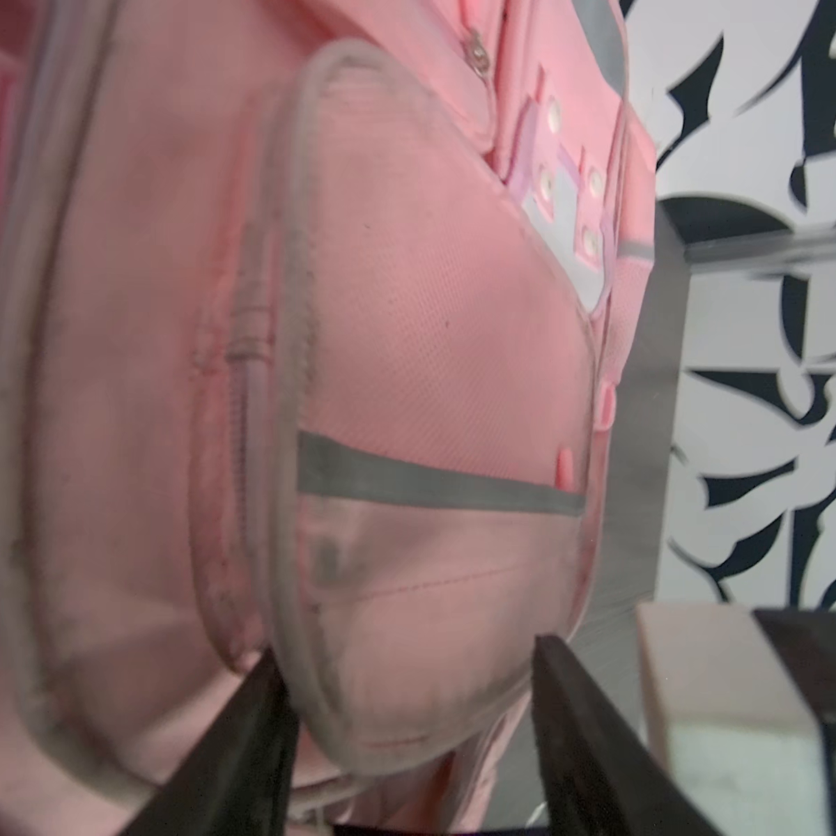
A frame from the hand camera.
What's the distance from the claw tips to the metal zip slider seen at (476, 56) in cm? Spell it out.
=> Seventeen centimetres.
